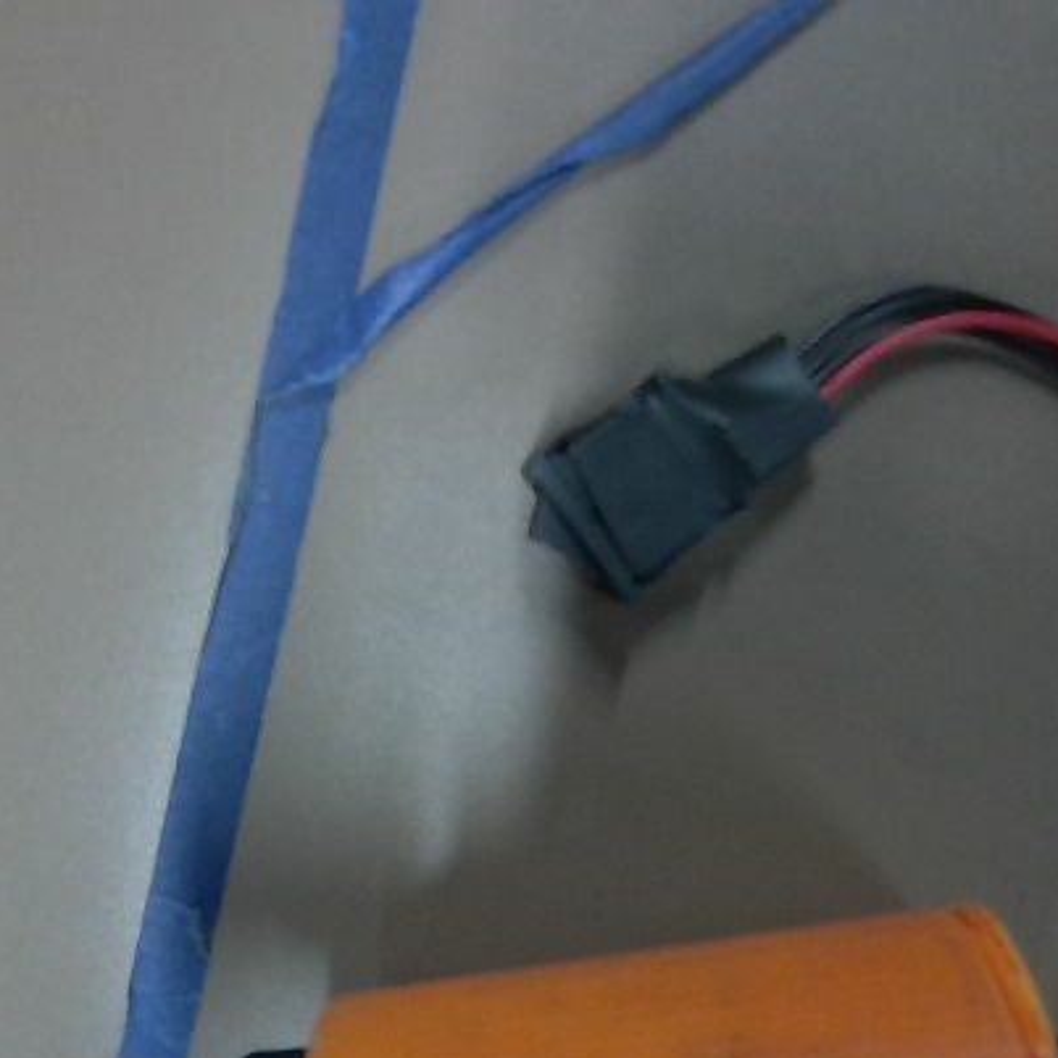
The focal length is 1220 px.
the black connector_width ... 18 mm
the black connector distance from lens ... 145 mm
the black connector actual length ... 38 mm
